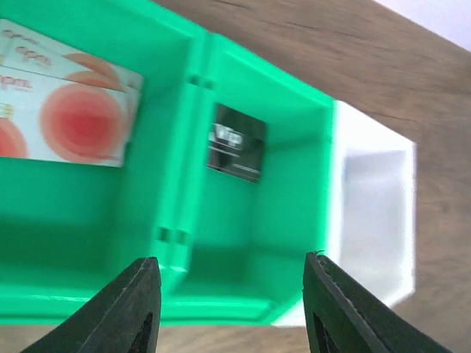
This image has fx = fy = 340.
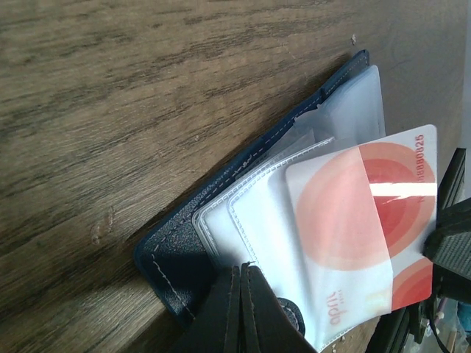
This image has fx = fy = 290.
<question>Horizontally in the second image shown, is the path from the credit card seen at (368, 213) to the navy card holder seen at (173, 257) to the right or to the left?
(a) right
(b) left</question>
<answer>(b)</answer>
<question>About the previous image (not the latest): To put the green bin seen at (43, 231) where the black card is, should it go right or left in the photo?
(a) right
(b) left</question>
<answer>(a)</answer>
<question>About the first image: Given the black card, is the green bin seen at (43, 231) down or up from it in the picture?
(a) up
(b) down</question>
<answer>(b)</answer>
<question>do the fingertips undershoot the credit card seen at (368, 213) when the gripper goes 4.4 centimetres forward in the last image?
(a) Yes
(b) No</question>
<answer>(b)</answer>
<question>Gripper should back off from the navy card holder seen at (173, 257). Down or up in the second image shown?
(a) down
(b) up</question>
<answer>(a)</answer>
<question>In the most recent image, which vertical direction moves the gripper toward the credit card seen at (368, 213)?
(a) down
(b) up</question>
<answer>(b)</answer>
